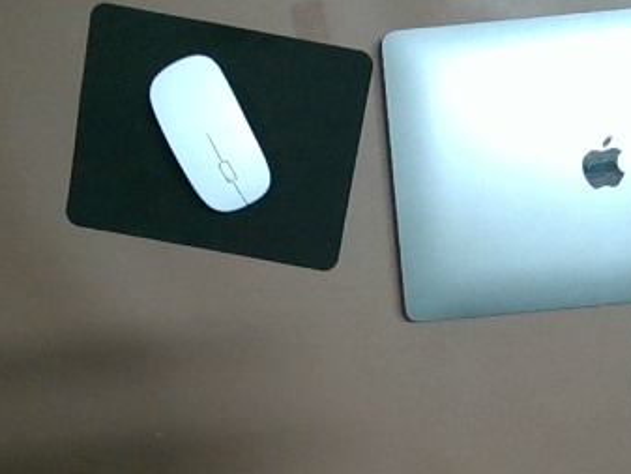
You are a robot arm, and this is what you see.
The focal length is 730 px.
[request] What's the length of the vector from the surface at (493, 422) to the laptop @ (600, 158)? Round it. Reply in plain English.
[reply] My estimate is 8 inches.
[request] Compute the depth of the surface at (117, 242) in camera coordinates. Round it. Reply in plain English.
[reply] Depth: 22 inches.
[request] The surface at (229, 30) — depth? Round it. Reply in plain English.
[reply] Somewhere near 21 inches.
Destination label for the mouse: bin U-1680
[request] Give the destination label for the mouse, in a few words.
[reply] Bin U-1680
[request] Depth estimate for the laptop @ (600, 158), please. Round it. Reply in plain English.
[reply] Roughly 21 inches.
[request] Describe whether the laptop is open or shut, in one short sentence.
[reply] The laptop is shut.
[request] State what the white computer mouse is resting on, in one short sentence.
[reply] The white mouse is on a black mouse pad.
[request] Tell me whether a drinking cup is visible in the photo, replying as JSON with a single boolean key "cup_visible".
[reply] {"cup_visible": false}
